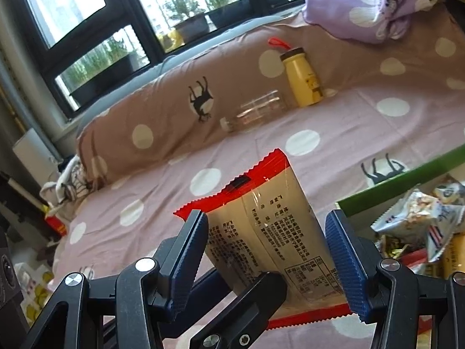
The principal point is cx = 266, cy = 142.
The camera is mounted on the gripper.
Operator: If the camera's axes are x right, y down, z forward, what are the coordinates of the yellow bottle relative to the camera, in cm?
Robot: (8.8, -15.5, 58.3)
